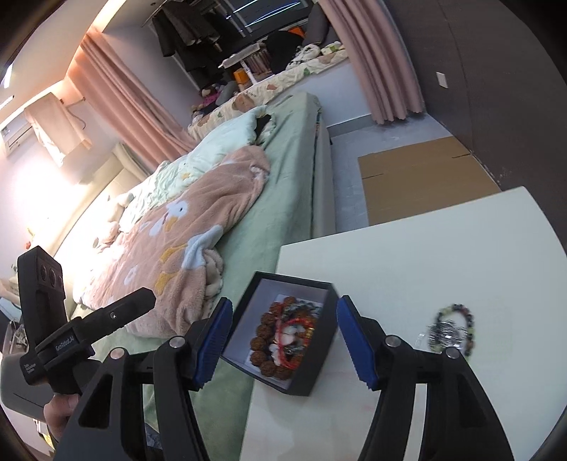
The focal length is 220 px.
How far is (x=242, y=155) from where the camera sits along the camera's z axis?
61.8 cm

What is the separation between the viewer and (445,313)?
175 mm

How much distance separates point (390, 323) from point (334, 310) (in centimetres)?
6.7

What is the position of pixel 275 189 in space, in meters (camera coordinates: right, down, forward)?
(-0.019, -0.135, 0.537)

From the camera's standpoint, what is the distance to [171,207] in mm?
551

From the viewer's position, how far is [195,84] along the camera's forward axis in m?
2.017

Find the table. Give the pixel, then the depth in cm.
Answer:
[442,255], 21.5 cm

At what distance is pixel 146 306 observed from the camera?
0.462ft

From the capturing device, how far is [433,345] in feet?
0.533

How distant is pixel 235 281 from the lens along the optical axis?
0.379 meters

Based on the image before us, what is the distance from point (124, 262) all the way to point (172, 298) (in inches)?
16.37

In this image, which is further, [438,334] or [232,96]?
[232,96]

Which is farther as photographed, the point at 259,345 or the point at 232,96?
the point at 232,96

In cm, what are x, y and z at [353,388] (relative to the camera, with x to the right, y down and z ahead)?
(7.2, 15.0, 18.0)

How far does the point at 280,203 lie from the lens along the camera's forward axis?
1.599 ft

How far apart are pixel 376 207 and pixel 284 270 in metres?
0.758

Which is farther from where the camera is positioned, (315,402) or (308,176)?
(308,176)

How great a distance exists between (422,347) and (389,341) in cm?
15.4
